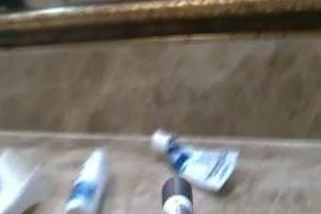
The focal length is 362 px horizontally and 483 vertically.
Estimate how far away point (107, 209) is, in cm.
48.3
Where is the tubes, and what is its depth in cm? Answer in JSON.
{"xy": [85, 192], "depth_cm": 44.1}
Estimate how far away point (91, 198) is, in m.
0.44
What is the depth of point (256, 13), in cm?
52.8
